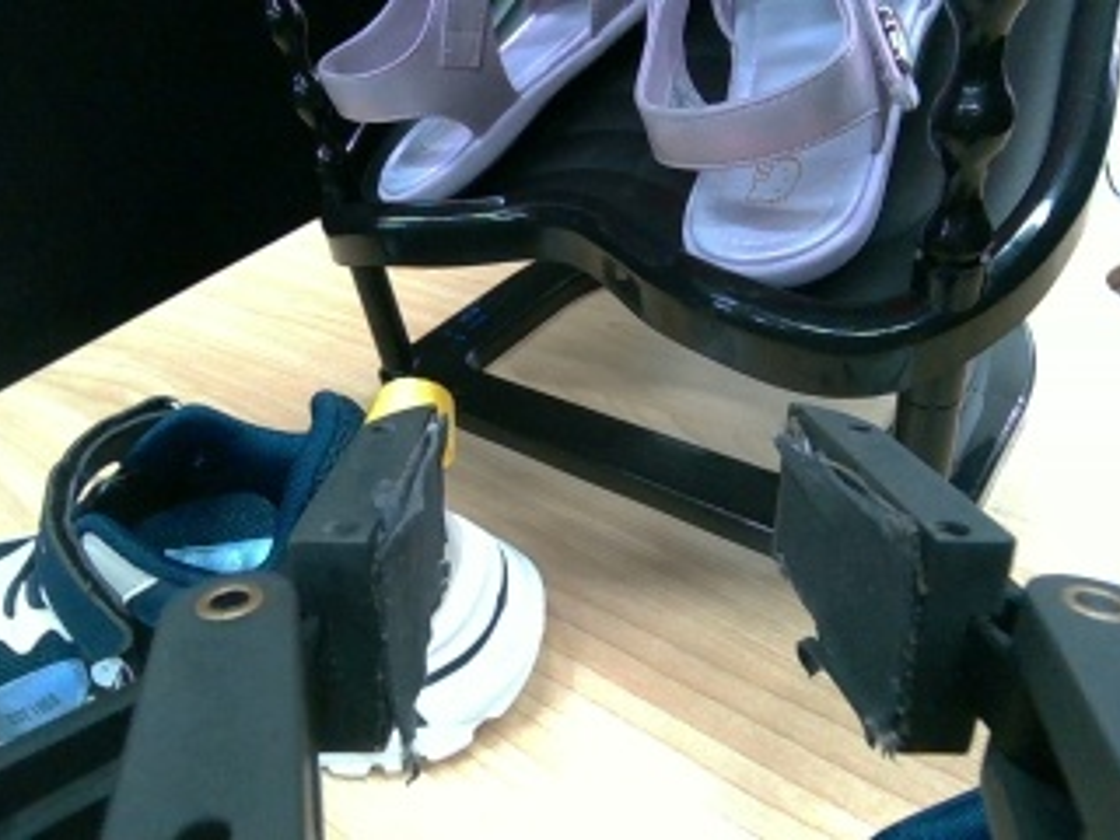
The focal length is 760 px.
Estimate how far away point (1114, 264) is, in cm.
36.6
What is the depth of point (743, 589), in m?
0.256
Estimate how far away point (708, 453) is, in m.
0.294
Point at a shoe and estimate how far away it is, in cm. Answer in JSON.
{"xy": [789, 148], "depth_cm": 17.4}
